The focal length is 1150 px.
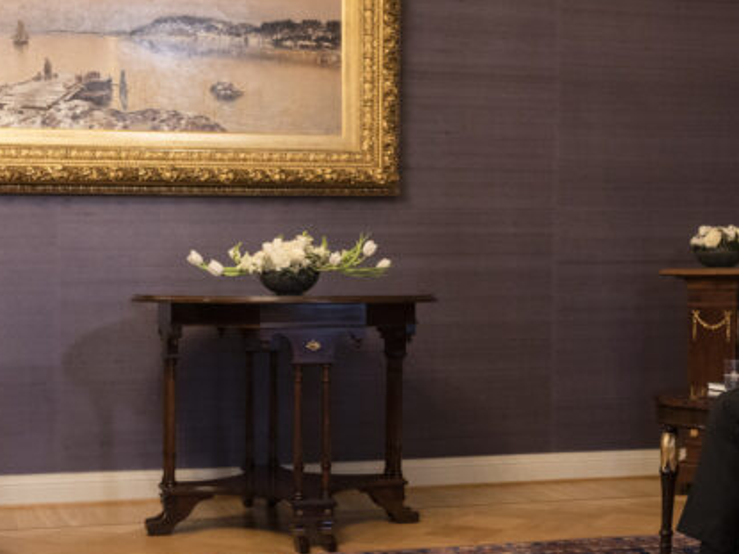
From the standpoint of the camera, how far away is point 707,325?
16.1 feet

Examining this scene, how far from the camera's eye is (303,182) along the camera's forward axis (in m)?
4.91

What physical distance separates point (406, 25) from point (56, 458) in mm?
2395

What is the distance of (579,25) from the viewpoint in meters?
5.33

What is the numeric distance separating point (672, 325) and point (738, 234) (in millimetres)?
703

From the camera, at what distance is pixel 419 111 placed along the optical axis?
5116 mm

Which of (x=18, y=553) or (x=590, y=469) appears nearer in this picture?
(x=18, y=553)

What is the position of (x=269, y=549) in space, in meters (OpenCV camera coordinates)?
(-0.35, 0.96, 3.99)

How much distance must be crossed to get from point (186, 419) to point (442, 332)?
120 centimetres

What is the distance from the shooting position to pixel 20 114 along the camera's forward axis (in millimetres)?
4624

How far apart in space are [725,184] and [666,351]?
2.78 ft

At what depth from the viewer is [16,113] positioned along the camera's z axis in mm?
4620

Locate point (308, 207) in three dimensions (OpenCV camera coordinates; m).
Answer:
(-0.26, -0.30, 4.99)

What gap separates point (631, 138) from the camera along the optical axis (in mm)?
5401

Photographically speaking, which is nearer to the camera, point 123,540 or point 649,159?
point 123,540

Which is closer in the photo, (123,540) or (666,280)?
(123,540)

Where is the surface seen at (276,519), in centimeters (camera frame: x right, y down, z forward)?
(-36, 95, 447)

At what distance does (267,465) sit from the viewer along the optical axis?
462 cm

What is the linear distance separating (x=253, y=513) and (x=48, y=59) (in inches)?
79.0

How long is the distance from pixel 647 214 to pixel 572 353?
747 millimetres

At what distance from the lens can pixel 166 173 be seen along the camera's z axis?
4.75 meters
